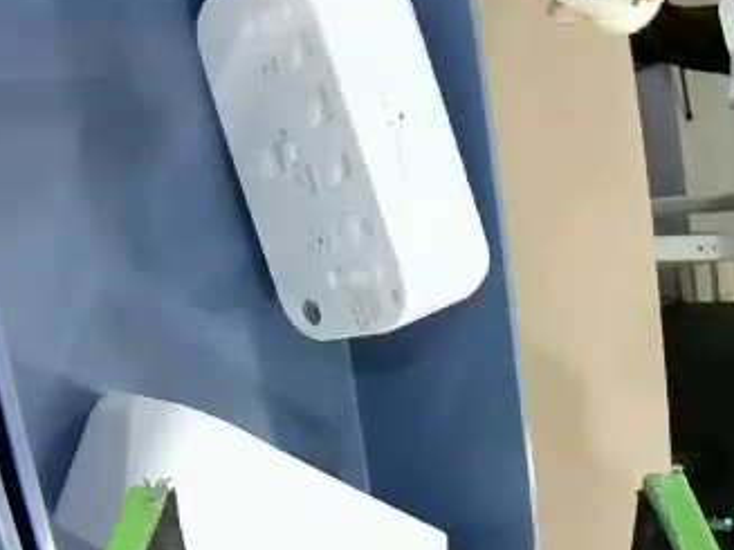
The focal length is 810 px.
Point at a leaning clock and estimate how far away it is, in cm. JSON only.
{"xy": [337, 140], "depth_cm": 26.6}
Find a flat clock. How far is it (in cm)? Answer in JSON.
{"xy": [257, 526], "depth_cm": 22.5}
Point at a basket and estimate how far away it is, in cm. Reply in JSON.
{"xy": [124, 295], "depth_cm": 27.8}
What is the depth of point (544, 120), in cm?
51.7
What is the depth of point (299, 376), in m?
0.34
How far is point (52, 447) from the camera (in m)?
0.25
